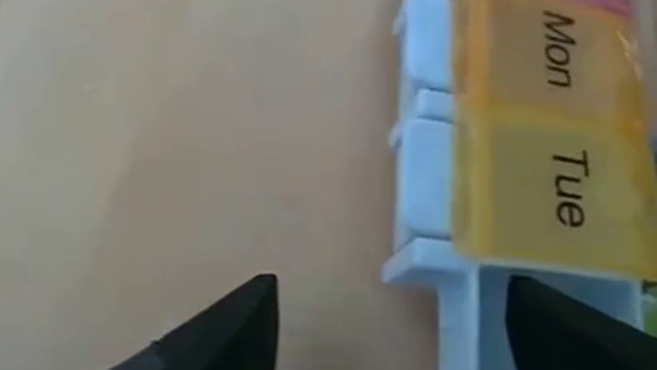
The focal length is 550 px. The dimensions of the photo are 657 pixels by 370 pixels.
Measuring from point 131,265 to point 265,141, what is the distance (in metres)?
0.041

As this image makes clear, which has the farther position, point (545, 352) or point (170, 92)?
point (170, 92)

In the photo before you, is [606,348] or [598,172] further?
[598,172]

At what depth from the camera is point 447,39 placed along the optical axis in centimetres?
11.1

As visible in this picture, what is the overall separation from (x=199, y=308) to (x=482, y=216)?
0.200 ft

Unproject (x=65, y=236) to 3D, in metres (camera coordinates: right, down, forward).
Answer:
(-0.056, 0.011, 0.118)

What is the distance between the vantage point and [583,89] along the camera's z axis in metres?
0.109

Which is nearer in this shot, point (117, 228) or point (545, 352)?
point (545, 352)

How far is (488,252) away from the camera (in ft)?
0.309

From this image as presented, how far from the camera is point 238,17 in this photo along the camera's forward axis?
143 mm

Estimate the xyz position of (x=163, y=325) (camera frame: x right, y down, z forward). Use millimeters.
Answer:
(-34, 29, 113)

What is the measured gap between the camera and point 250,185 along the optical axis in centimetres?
12.7

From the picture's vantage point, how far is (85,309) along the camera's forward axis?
11.3 centimetres

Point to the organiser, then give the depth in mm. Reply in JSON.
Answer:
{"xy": [550, 158], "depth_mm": 102}

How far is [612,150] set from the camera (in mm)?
106

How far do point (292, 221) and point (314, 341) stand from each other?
27mm

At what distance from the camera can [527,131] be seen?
103 mm

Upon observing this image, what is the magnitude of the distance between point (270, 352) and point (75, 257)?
50mm
